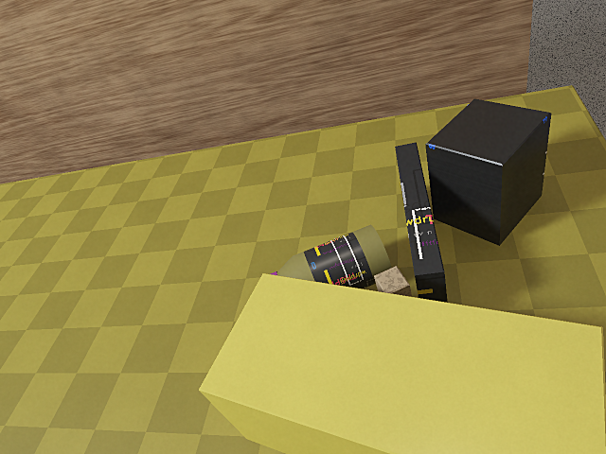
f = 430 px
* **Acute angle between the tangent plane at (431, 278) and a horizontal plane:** 89 deg
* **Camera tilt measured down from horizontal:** 42 deg
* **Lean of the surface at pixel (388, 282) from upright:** 90 deg
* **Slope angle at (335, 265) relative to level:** 35 deg
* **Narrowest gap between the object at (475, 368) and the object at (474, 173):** 10.5 centimetres
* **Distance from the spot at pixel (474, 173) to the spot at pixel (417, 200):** 4.2 centimetres
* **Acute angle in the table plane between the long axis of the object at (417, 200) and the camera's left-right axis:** 86 deg
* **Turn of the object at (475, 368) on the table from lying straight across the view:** 23 deg
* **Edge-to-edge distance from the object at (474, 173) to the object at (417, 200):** 0.4 centimetres
